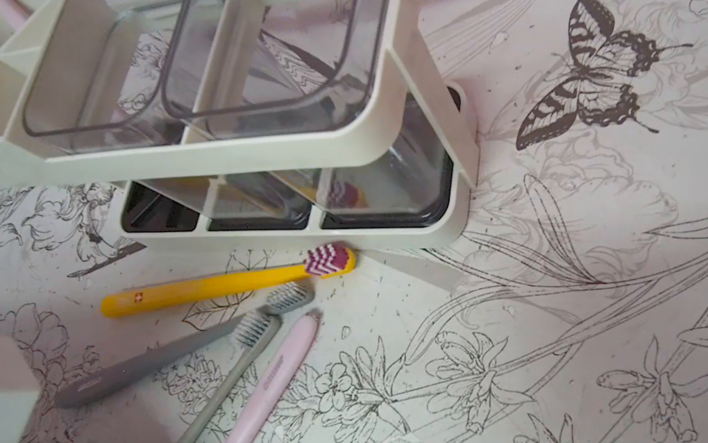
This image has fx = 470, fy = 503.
Relative to the camera, pixel (512, 248) sits at a depth of 0.217 meters.
Between pixel (638, 372) and pixel (32, 142), the nearer to the camera turns out to be pixel (638, 372).
The distance separating pixel (638, 372) and pixel (253, 407) is roughly 0.186 meters.
Weighing pixel (200, 239) against pixel (361, 346) for camera distance, the nearer is pixel (361, 346).
Of pixel (253, 407) and pixel (393, 430), the camera is farther from pixel (253, 407).
